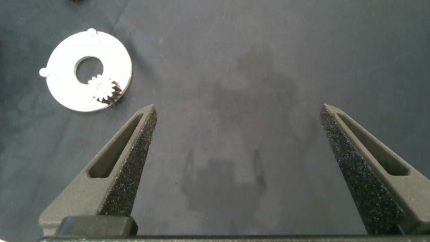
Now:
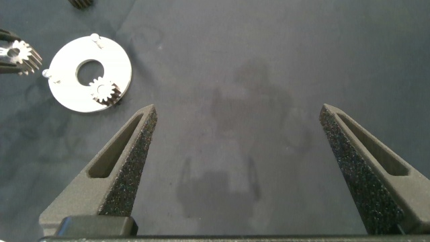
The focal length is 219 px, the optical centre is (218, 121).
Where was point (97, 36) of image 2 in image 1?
[94, 31]
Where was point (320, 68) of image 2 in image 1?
[330, 58]
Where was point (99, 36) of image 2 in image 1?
[96, 31]
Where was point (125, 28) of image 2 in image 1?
[124, 21]
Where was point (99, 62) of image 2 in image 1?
[98, 59]
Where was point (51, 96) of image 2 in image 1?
[50, 96]
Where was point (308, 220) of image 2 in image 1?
[319, 218]
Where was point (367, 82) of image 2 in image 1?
[380, 71]
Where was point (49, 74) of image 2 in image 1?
[46, 73]
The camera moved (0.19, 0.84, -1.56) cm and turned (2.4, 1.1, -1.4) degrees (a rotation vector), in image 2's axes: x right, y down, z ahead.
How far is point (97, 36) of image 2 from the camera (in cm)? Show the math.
Same point in image 1: (94, 31)
Lens distortion: small
Without the rotation = (94, 31) rotated by (-2.4, -1.1, 1.4) degrees = (93, 38)
Parallax in x = 93 - 97 = -4 px, too small to triangulate
Depth by eye ~ 37.0 cm
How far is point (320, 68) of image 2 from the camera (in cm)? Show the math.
Same point in image 1: (330, 58)
Lens distortion: small
Without the rotation = (330, 58) rotated by (-2.4, -1.1, 1.4) degrees = (325, 71)
Parallax in x = 325 - 320 = 5 px, too small to triangulate
Depth by eye ~ 39.2 cm
